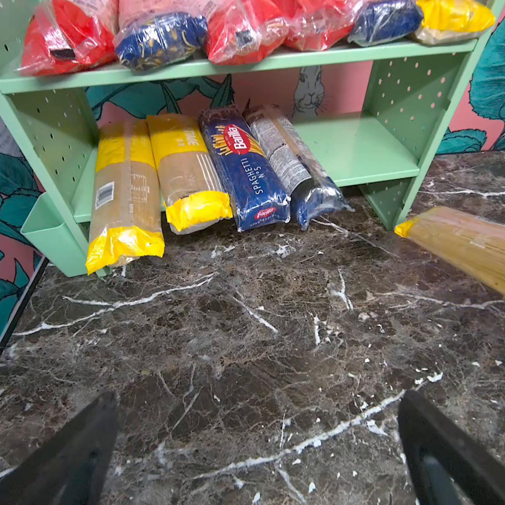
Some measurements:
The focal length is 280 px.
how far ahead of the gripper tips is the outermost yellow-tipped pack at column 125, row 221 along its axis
222 millimeters from the fingertips.
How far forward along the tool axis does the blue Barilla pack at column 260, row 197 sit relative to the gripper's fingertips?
245 millimeters ahead.
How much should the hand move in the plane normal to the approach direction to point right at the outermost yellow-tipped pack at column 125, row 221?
It's 137 millimeters left and 28 millimeters down.
